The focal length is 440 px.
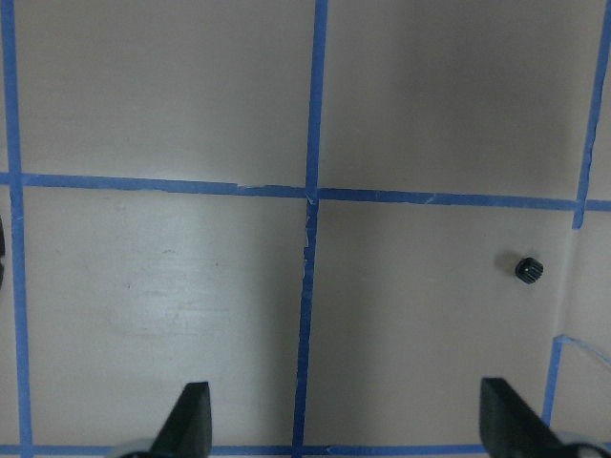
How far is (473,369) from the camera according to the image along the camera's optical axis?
415mm

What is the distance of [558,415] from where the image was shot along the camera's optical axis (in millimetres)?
432

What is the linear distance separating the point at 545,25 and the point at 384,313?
0.280 meters

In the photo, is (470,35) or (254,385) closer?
(470,35)

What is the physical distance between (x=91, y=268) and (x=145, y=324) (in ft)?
0.215

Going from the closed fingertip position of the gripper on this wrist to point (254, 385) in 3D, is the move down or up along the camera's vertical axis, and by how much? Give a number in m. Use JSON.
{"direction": "down", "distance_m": 0.083}

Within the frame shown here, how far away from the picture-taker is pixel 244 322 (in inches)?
15.31

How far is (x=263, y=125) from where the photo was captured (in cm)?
36.3

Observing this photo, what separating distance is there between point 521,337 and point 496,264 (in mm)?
76

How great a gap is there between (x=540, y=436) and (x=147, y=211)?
1.071ft

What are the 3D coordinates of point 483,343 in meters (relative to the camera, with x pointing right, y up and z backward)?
(0.163, -0.104, -0.411)

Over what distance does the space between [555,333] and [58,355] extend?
449 mm

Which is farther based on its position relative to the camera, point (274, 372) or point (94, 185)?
point (274, 372)

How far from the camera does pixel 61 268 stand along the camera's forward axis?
36.8 cm

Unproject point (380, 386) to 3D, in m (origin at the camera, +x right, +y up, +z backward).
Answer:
(0.067, -0.145, -0.410)

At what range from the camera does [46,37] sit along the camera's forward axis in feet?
1.111

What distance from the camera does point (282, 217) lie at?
1.235 feet

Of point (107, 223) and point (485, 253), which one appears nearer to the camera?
point (107, 223)

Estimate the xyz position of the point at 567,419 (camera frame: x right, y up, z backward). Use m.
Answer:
(0.255, -0.186, -0.433)

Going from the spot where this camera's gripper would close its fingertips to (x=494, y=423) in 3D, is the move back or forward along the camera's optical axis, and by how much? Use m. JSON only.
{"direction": "back", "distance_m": 0.027}

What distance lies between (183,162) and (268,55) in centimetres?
11.0

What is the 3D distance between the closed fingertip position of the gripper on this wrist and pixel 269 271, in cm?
22.9

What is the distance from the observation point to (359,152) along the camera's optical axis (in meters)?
0.373

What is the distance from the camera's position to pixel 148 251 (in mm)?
372

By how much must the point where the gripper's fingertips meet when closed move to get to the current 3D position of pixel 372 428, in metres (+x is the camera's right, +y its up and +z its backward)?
(0.048, -0.129, -0.256)
